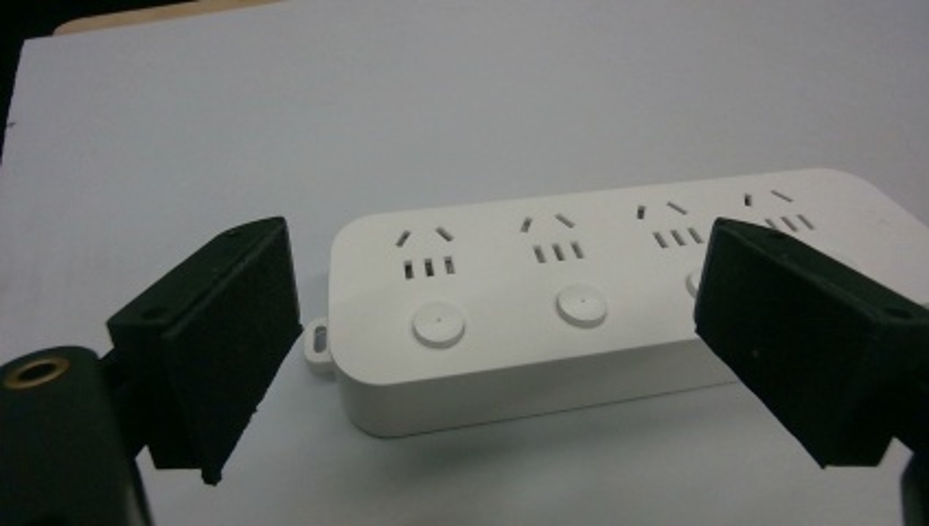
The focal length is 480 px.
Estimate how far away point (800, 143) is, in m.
0.260
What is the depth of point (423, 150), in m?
0.254
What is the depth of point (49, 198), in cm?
22.6
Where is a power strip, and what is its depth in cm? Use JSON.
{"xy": [511, 303], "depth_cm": 14.2}
